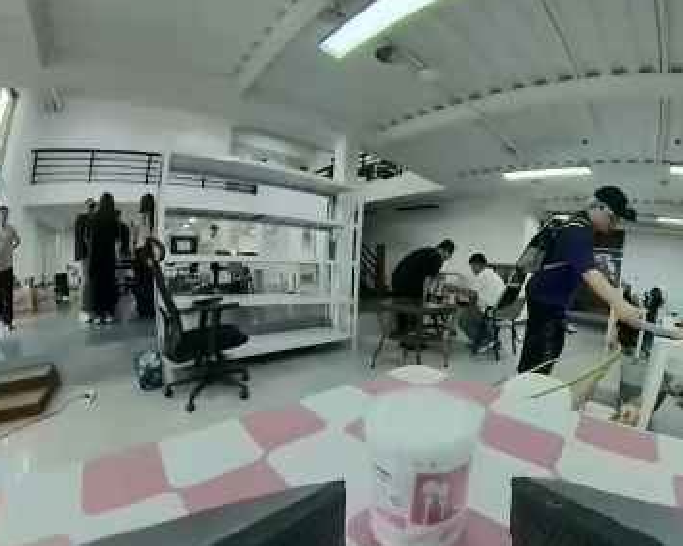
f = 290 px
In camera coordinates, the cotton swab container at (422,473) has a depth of 0.10 metres.
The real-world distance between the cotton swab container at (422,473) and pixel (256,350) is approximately 2.84 metres.
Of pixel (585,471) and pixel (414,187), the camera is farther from pixel (414,187).
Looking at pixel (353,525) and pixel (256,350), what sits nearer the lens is pixel (353,525).
